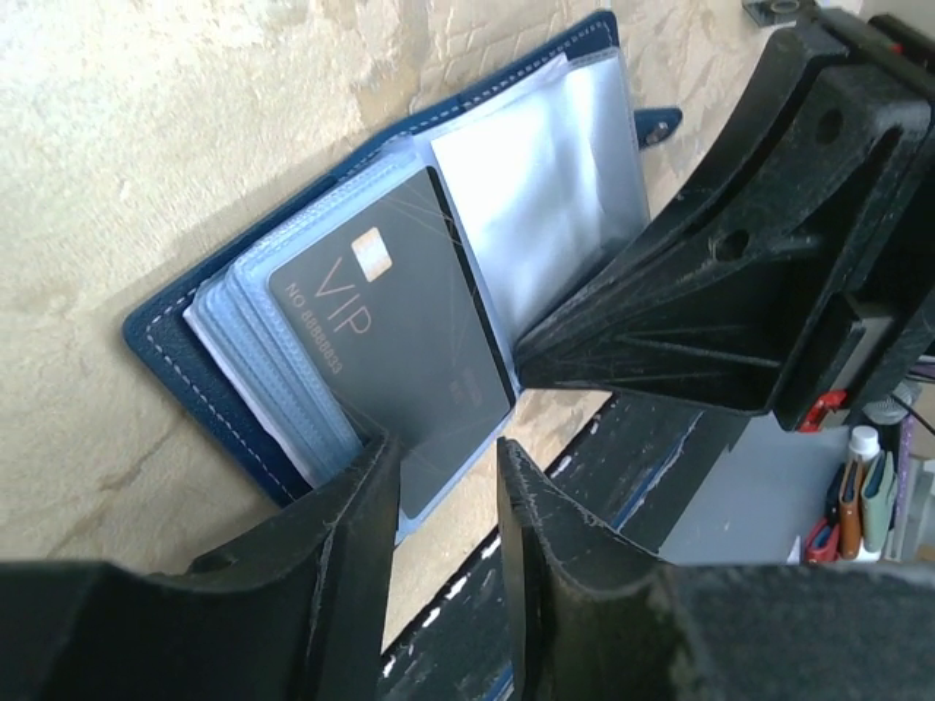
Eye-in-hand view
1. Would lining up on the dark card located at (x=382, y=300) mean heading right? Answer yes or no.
no
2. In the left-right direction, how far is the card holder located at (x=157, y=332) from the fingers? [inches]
left: 2.2 inches
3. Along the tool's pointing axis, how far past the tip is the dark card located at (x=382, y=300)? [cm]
2.3 centimeters
